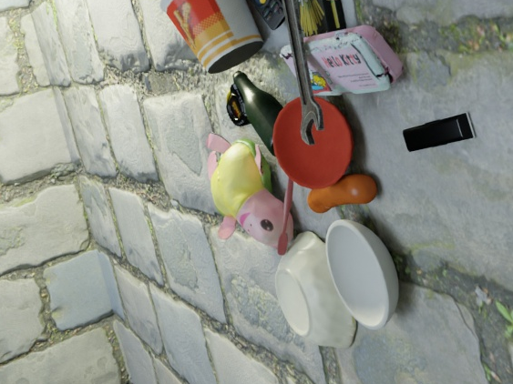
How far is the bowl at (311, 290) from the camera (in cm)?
128.2
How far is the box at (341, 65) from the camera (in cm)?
99.0
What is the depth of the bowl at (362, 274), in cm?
109.4
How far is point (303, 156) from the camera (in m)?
1.071
